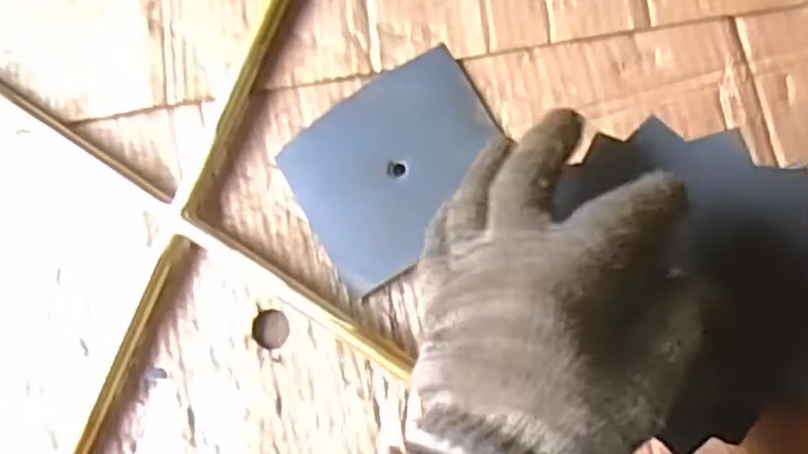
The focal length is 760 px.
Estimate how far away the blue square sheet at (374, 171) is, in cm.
48.7
